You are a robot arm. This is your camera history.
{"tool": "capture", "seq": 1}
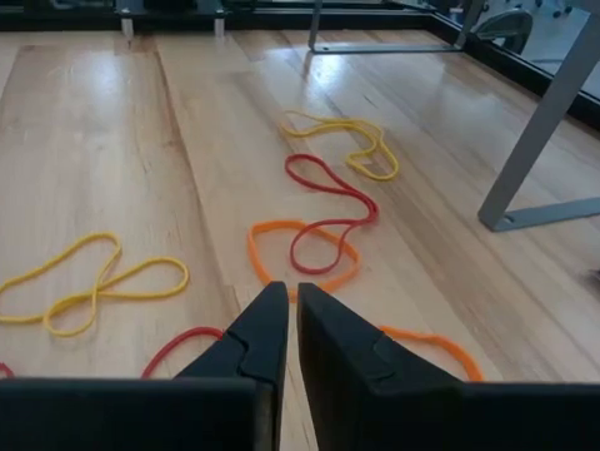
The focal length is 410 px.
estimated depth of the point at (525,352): 0.20 m
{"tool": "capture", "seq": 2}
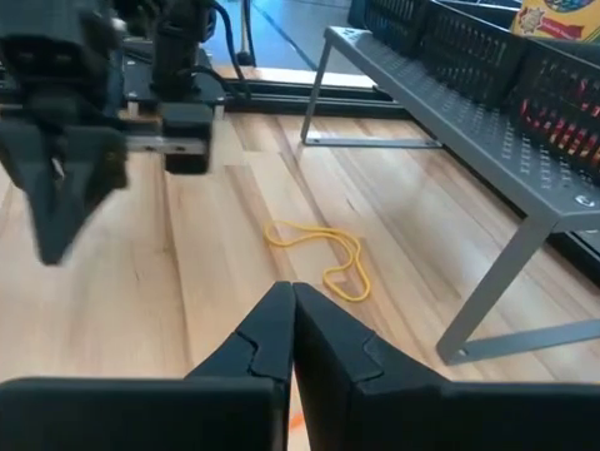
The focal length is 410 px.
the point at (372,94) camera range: 0.65 m
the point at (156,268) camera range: 0.30 m
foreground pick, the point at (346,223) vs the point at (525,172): The point at (525,172)
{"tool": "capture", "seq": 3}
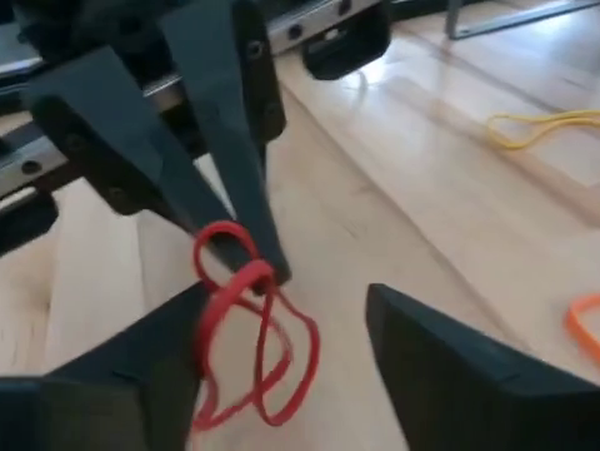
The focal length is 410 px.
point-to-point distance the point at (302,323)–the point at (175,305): 0.09 m
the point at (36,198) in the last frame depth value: 0.15 m
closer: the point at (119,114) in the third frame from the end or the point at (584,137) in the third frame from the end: The point at (119,114) in the third frame from the end
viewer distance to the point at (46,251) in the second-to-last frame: 0.20 m
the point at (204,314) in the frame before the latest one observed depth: 0.28 m
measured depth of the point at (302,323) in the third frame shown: 0.17 m
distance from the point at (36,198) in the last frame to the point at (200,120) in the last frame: 0.09 m
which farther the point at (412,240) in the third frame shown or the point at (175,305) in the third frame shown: The point at (412,240) in the third frame shown
